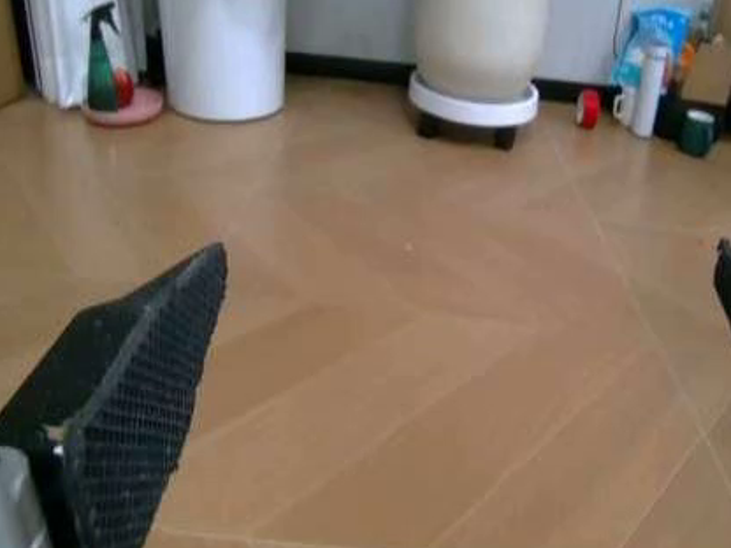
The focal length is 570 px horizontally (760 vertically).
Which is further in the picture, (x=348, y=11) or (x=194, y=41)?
(x=348, y=11)

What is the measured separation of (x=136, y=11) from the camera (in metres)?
1.931

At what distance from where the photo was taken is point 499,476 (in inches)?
29.46

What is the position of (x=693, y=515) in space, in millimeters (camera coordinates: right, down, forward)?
(425, 235, 707)

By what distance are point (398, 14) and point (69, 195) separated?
1.279 m

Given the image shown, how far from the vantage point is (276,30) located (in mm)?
1741

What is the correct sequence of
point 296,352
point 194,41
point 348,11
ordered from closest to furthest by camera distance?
point 296,352, point 194,41, point 348,11

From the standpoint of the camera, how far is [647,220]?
4.471 ft

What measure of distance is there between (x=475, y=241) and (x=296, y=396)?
551mm

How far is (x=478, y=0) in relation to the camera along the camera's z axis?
4.979 feet

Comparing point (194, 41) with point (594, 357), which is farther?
point (194, 41)

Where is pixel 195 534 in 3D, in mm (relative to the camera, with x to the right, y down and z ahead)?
(-192, 223, 672)

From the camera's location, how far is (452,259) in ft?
3.862

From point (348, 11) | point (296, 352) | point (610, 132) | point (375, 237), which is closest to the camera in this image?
point (296, 352)

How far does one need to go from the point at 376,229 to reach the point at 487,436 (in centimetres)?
54.2

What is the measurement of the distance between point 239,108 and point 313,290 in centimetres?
82.4

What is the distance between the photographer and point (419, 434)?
2.620 feet

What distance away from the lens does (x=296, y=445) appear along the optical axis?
2.548ft

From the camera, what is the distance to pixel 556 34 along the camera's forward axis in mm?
2057

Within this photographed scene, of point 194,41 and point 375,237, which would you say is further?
point 194,41

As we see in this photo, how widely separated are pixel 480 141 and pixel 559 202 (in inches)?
15.51

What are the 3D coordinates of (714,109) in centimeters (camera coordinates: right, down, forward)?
(115.3, -40.7, 177.4)

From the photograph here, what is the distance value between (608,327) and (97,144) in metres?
1.301
